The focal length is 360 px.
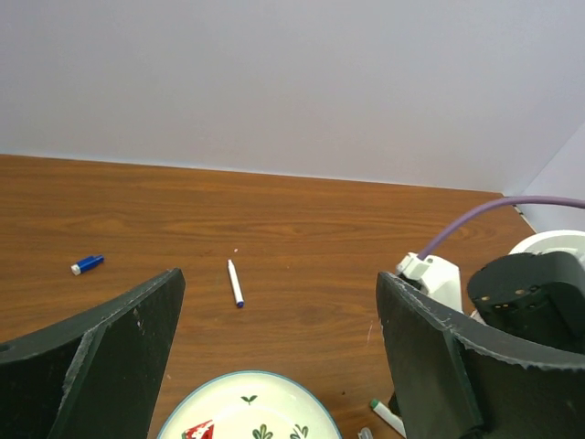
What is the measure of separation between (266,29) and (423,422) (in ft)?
1.907

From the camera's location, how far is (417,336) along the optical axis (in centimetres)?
10.2

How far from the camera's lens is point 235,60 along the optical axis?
57.5 cm

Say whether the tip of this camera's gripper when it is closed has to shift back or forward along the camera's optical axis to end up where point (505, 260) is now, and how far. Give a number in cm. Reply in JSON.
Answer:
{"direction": "forward", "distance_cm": 11.3}

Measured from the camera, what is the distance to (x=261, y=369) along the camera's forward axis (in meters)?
0.450

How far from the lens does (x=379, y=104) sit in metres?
0.681

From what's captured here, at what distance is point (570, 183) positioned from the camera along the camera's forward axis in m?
0.829

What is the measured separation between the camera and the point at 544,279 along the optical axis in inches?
8.76

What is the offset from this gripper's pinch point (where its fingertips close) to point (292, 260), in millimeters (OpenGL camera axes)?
(-1, -38, -444)

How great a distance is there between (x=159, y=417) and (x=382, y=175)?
2.083ft

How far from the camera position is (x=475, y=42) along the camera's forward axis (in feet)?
2.060

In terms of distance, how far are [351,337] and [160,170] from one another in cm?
45.5

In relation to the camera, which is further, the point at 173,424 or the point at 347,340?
the point at 347,340

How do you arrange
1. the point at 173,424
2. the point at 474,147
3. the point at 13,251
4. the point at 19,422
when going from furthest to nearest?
1. the point at 474,147
2. the point at 13,251
3. the point at 173,424
4. the point at 19,422

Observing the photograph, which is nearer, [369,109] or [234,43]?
[234,43]

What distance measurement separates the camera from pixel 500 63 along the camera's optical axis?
26.19 inches

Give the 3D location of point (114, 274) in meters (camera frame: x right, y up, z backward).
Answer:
(-0.256, -0.073, -0.492)

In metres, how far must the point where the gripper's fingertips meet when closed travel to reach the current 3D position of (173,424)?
0.317

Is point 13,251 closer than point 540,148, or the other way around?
point 13,251

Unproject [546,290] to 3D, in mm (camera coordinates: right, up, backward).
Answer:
(155, -42, -220)

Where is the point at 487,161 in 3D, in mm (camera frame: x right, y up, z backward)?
(451, 145, -842)

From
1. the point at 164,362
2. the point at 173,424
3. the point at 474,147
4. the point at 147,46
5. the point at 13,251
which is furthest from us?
the point at 474,147

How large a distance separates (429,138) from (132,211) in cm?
60.3

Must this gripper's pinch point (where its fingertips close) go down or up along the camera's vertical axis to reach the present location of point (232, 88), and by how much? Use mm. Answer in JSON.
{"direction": "up", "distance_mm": 253}

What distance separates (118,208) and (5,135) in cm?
23.3

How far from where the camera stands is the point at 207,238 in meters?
0.580

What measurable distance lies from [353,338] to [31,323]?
41.1cm
